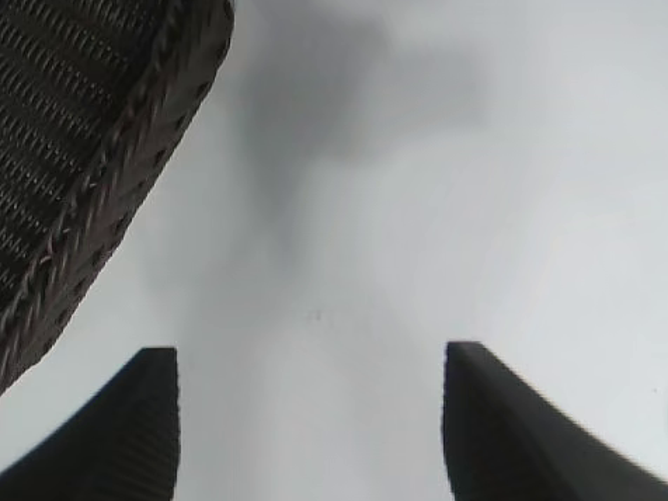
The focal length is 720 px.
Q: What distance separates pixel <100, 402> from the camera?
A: 3.8 inches
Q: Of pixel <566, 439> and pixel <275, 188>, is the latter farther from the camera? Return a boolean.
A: true
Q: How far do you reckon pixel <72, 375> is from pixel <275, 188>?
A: 5.7 inches
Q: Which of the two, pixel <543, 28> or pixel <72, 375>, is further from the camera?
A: pixel <72, 375>
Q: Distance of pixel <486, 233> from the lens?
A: 11.9 inches
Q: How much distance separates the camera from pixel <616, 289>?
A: 11.5 inches
